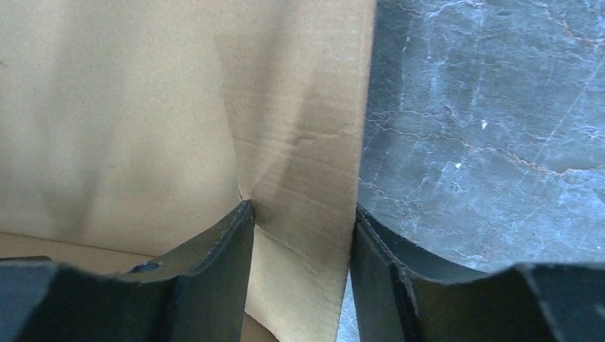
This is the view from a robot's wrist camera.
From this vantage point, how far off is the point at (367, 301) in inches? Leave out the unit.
3.9
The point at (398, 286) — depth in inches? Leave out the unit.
2.6
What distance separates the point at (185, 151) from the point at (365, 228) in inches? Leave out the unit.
4.6
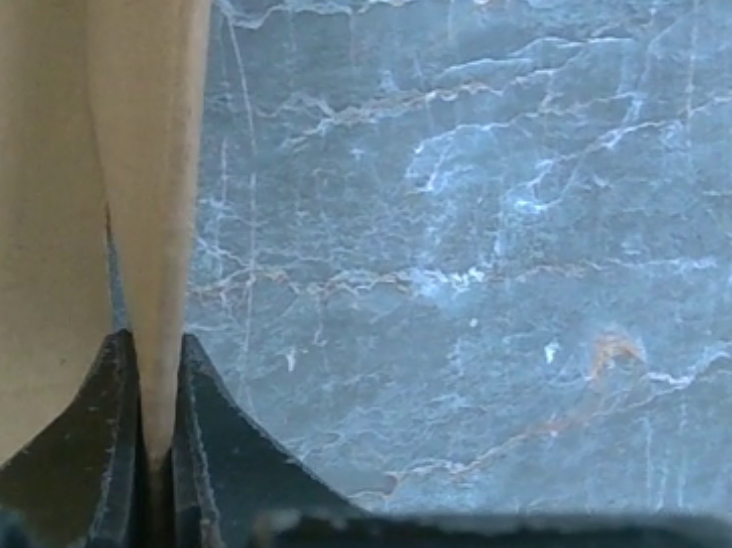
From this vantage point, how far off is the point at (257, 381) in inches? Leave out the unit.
7.1
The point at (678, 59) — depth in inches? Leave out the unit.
9.0
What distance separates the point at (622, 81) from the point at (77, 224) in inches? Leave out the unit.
5.4
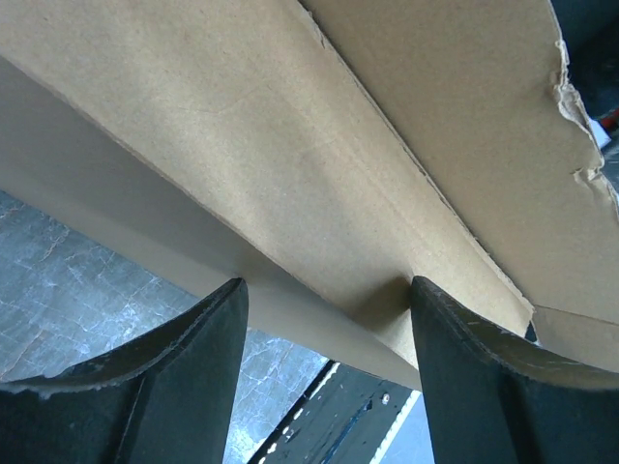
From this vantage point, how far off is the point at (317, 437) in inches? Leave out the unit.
14.3
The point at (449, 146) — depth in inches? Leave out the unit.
5.3
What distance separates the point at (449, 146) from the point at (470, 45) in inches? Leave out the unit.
1.4
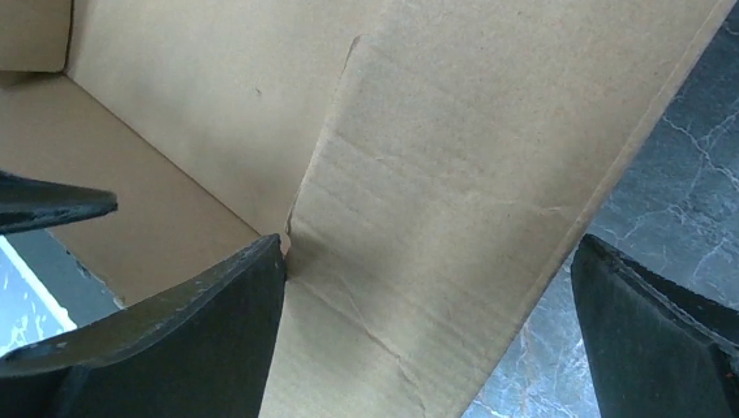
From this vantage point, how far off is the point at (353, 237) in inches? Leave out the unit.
5.5
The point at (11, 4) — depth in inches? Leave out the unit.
10.5
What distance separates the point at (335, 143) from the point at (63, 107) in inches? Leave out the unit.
8.2
